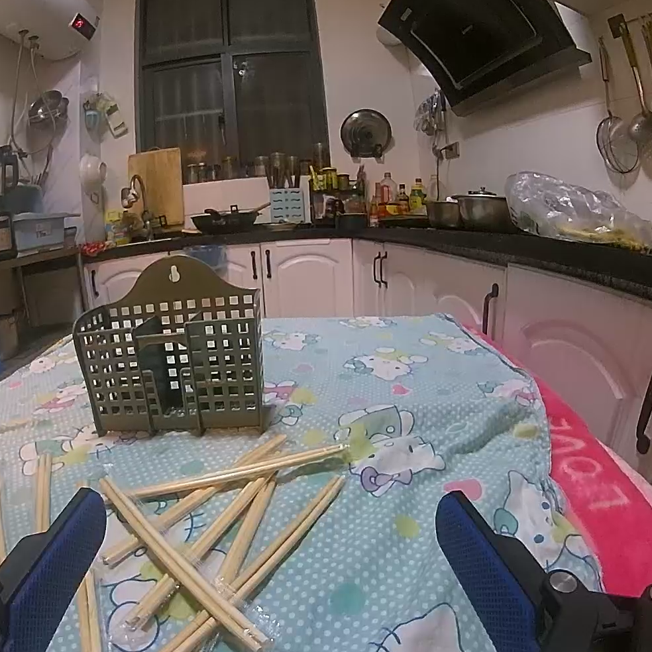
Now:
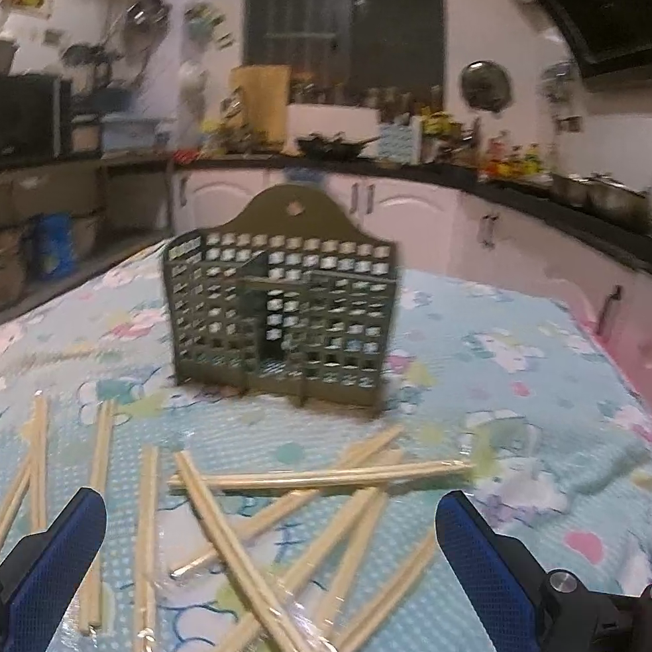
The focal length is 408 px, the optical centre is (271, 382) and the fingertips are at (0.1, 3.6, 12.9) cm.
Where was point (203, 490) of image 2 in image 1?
[124, 501]
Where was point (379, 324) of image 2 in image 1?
[250, 355]
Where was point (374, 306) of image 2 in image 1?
[245, 342]
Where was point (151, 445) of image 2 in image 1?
[82, 480]
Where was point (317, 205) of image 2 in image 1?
[192, 269]
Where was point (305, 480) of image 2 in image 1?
[203, 480]
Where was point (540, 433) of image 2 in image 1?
[413, 416]
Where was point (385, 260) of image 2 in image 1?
[252, 304]
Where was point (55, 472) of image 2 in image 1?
[7, 510]
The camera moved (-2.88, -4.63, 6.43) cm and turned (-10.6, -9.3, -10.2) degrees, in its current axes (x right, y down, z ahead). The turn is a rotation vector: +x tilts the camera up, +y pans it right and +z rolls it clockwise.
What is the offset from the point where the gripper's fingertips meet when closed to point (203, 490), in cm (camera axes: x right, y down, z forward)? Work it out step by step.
In image 1: (124, 501)
Lens distortion: noticeable, but triangulation still works here
With the camera's turn undone = (124, 501) rotated by (10.6, 9.3, 10.2) degrees = (188, 399)
Disparity in y = 399 - 490 = -91 px
Pixels from centre = 399 - 382 = 17 px
Depth = (focal length * move down - pixels from centre * move ahead) / disparity = (408 * (-4.63) - 17 * 6.43) / (-91) = (-1889.04 - 109.31) / (-91) = -1998.35 / (-91) = 22.0 cm
Right of the camera ~ -3.8 cm
Down from the camera ~ 6.0 cm
Offset = (right, down, depth) - fingertips = (-3.8, 6.0, 22.0) - (0.1, 3.6, 12.9) = (-3.9, 2.4, 9.1) cm
Is that point where the fingertips would close? no
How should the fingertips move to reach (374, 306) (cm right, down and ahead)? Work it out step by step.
In image 1: (245, 342)
Lens distortion: too large to triangulate
Depth by eye ~ 26.9 cm
Right of the camera ~ 7.0 cm
Down from the camera ~ -5.2 cm
Offset = (right, down, depth) - fingertips = (7.0, -5.2, 26.9) - (0.1, 3.6, 12.9) = (6.9, -8.8, 14.0) cm
Is that point where the fingertips would close? no
